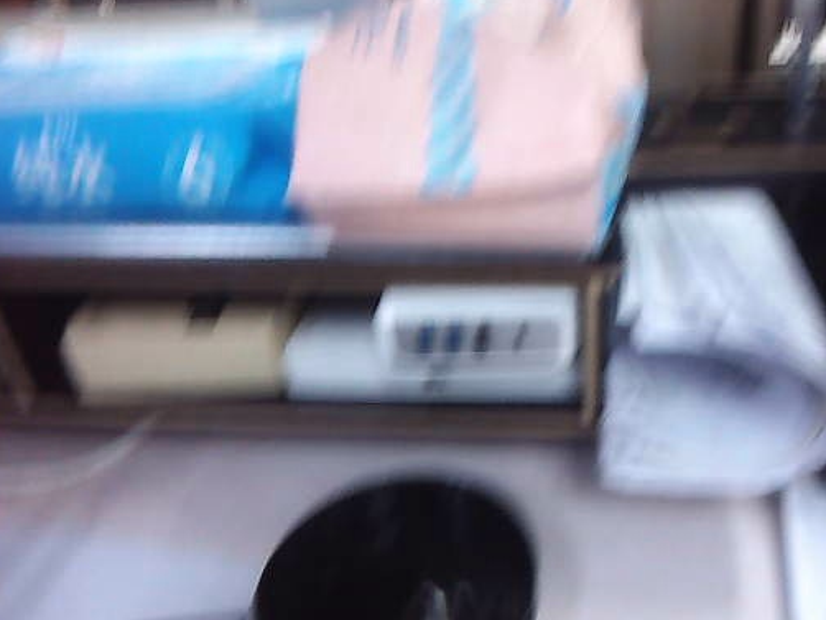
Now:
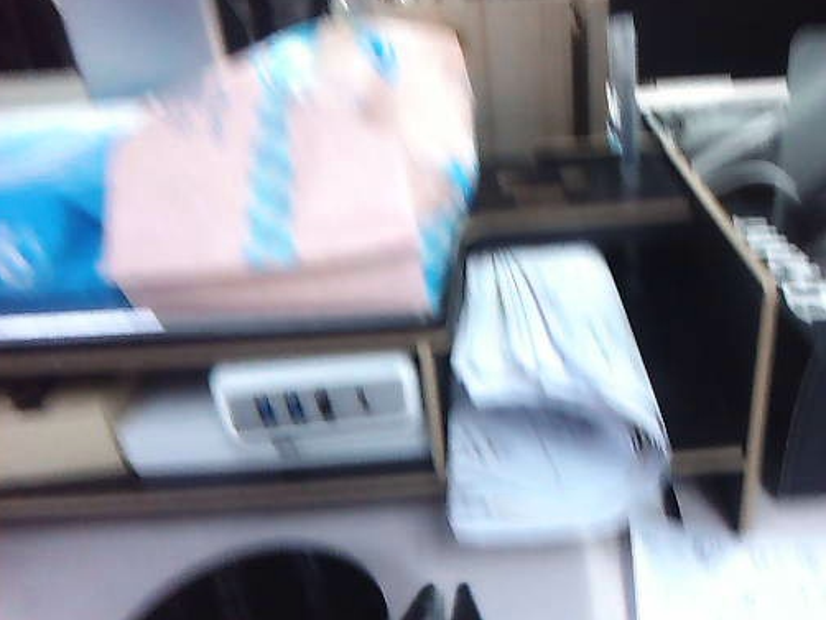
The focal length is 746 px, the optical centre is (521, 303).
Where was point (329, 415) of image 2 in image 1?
[488, 348]
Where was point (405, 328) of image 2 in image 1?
[571, 264]
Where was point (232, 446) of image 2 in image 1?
[388, 371]
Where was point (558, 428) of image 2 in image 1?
[716, 381]
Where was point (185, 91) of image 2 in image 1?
[367, 12]
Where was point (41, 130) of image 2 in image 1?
[219, 52]
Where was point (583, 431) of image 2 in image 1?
[749, 385]
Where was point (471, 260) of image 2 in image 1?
[632, 201]
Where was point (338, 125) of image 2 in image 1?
[519, 50]
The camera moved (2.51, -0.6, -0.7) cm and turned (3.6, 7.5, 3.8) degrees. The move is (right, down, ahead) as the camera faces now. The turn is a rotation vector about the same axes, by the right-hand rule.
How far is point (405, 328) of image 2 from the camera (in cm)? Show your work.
Match in image 1: (571, 264)
Lens distortion: small
With the camera's turn undone = (571, 264) rotated by (-3.6, -7.5, -3.8) degrees = (472, 311)
Parallax in x = 472 - 405 = 67 px
Pixels from centre = 472 - 521 = -49 px
Depth = (focal length * move right - pixels from centre * move ahead) / parallax = (746 * 2.51 - (-49) * (-0.7)) / 67 = (1872.46 - 34.3) / 67 = 1838.16 / 67 = 27.4 cm
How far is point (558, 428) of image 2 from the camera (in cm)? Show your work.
Match in image 1: (716, 381)
Lens distortion: small
With the camera's turn undone = (716, 381) rotated by (-3.6, -7.5, -3.8) degrees = (622, 416)
Parallax in x = 622 - 558 = 64 px
Pixels from centre = 622 - 521 = 101 px
Depth = (focal length * move right - pixels from centre * move ahead) / parallax = (746 * 2.51 - 101 * (-0.7)) / 64 = (1872.46 - (-70.7)) / 64 = 1943.16 / 64 = 30.4 cm
